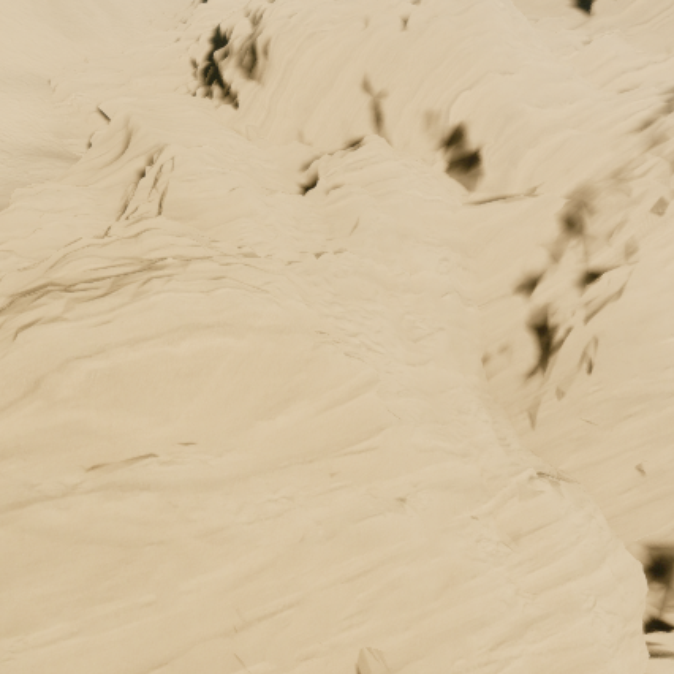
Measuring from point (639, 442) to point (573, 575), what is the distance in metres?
6.50

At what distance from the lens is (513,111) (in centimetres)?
2278

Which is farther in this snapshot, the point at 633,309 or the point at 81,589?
the point at 633,309

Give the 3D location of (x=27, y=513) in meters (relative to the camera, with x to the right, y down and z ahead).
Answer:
(-7.07, 4.03, 10.76)

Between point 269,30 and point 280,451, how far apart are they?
2169cm

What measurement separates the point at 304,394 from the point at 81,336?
5913 mm

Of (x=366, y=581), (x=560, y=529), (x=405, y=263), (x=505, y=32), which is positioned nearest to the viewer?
(x=366, y=581)

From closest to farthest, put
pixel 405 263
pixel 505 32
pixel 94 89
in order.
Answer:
1. pixel 405 263
2. pixel 505 32
3. pixel 94 89

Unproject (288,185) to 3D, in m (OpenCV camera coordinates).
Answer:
(-2.35, -6.94, 23.72)

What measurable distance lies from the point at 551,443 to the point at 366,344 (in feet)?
31.4

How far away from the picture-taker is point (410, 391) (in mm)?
17030

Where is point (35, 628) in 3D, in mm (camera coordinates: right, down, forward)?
(-6854, 6635, 10605)

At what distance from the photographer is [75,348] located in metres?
11.0

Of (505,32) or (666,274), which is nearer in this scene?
(666,274)

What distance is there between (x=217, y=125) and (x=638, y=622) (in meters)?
27.4

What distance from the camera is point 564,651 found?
16.1 meters

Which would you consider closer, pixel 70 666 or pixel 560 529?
pixel 70 666

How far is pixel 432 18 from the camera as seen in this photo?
2429cm

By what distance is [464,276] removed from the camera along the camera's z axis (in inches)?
937

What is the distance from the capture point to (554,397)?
2124 centimetres

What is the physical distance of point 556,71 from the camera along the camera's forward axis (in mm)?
24664

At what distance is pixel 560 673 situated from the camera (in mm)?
15889

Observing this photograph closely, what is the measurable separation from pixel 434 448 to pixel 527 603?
593 cm
